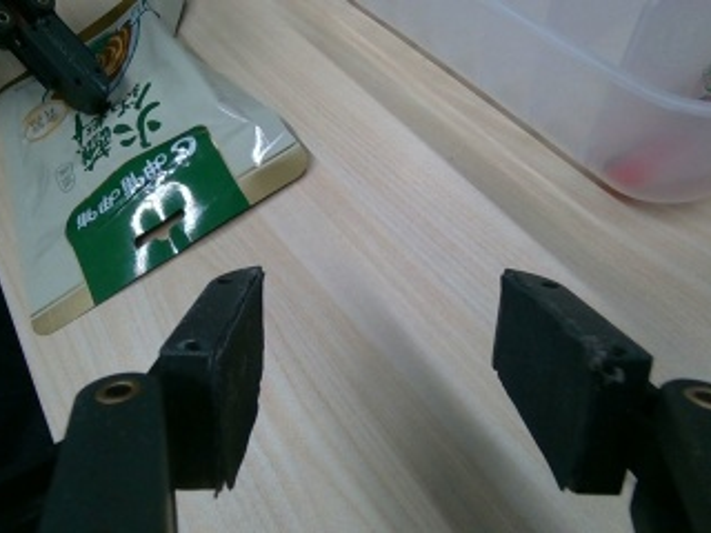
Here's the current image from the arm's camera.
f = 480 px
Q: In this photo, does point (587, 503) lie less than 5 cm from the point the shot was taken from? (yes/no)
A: no
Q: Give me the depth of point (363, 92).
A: Close to 21.1 cm.
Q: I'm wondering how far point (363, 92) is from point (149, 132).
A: Straight line: 9.7 cm.
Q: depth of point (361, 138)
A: Somewhere near 19.8 cm.
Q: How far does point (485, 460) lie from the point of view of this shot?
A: Somewhere near 13.4 cm.
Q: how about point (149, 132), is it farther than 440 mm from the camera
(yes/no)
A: no
